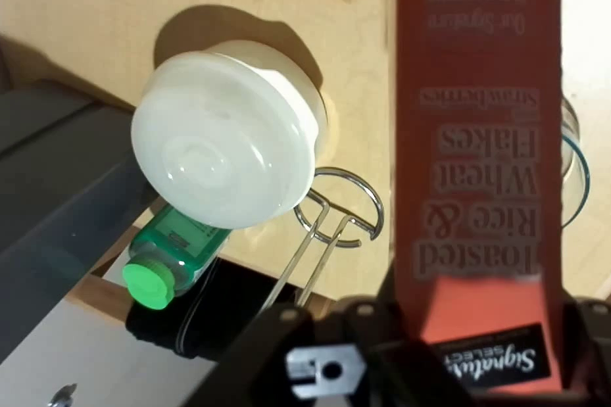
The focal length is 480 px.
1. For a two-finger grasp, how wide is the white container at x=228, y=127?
Maybe 18.4 centimeters.
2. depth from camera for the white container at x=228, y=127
About 47.5 centimeters from the camera.
